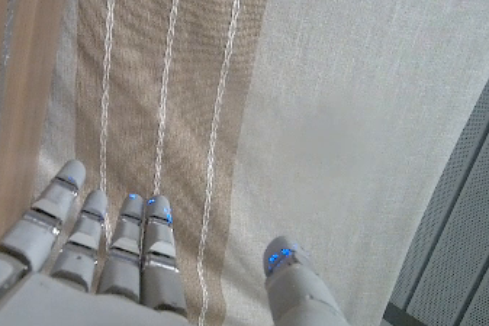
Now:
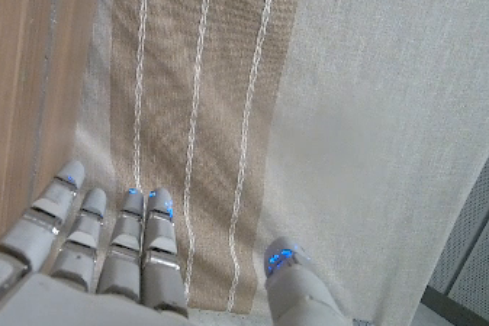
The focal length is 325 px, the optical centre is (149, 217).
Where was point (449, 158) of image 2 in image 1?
[402, 187]
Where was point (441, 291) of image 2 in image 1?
[400, 306]
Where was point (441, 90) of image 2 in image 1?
[393, 124]
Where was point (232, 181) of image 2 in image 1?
[200, 211]
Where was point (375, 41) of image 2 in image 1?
[331, 77]
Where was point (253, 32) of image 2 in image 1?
[217, 65]
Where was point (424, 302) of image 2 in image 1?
[386, 317]
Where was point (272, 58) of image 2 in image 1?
[236, 91]
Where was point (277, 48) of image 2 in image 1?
[241, 79]
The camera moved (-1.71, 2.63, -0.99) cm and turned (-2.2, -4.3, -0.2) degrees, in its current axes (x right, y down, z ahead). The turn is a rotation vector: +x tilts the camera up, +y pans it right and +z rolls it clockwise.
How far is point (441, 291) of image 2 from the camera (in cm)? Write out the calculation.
Same point in image 1: (400, 306)
Lens distortion: small, but non-square pixels can throw off triangulation
Depth by eye ~ 128.9 cm
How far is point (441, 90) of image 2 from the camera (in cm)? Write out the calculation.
Same point in image 1: (393, 124)
Lens distortion: small, but non-square pixels can throw off triangulation
Depth by eye ~ 60.2 cm
